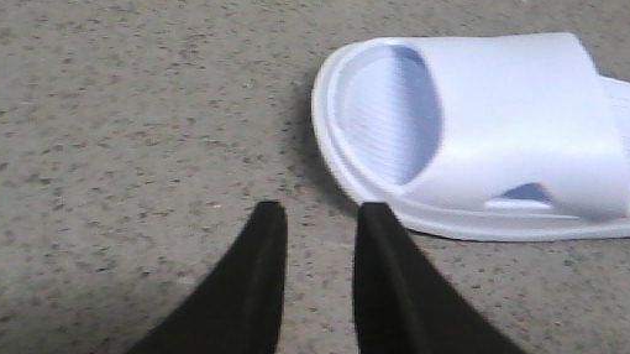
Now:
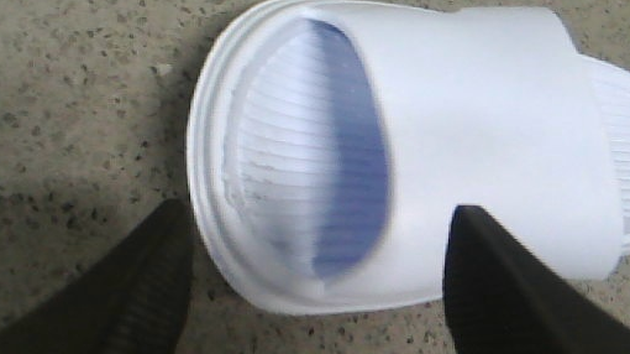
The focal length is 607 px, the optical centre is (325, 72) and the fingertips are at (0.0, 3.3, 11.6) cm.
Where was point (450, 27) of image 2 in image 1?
[489, 45]
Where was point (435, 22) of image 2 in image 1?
[479, 43]
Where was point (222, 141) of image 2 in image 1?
[334, 96]
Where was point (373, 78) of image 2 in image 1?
[432, 70]
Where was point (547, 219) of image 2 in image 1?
[557, 153]
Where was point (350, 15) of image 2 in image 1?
[418, 40]
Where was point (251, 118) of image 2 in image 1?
[353, 97]
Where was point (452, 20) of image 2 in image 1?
[492, 41]
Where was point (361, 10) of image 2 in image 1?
[427, 39]
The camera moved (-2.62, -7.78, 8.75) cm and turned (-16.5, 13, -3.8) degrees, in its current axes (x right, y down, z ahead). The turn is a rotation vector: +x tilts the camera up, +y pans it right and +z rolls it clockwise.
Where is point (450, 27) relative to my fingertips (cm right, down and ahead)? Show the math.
In image 1: (489, 45)
Lens distortion: small
With the camera's turn undone = (489, 45) rotated by (16.5, -13, 3.8) degrees = (359, -127)
Disparity in y = -127 - 27 = -154 px
Pixels from centre = -127 - 72 = -199 px
Depth = (focal length * move down - pixels from centre * move ahead) / disparity = (607 * (-7.78) - (-199) * 8.75) / (-154) = (-4722.46 - (-1741.25)) / (-154) = -2981.21 / (-154) = 19.4 cm
Right of the camera = (x - centre x) * depth / focal length = (450 - 325) * 19.4 / 607 = 4.0 cm
Down from the camera = (y - centre y) * depth / focal length = (27 - 72) * 19.4 / 607 = -1.4 cm
Offset = (right, down, depth) - fingertips = (4.0, -1.4, 19.4) - (0.0, 3.3, 11.6) = (4.0, -4.7, 7.8) cm
Between the fingers? no
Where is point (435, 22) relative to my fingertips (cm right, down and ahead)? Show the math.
In image 1: (479, 43)
Lens distortion: small
With the camera's turn undone = (479, 43) rotated by (16.5, -13, 3.8) degrees = (349, -130)
Disparity in y = -130 - 22 = -152 px
Pixels from centre = -130 - 72 = -202 px
Depth = (focal length * move down - pixels from centre * move ahead) / disparity = (607 * (-7.78) - (-202) * 8.75) / (-152) = (-4722.46 - (-1767.5)) / (-152) = -2954.96 / (-152) = 19.4 cm
Right of the camera = (x - centre x) * depth / focal length = (435 - 325) * 19.4 / 607 = 3.5 cm
Down from the camera = (y - centre y) * depth / focal length = (22 - 72) * 19.4 / 607 = -1.6 cm
Offset = (right, down, depth) - fingertips = (3.5, -1.6, 19.4) - (0.0, 3.3, 11.6) = (3.5, -4.9, 7.8) cm
Between the fingers? no
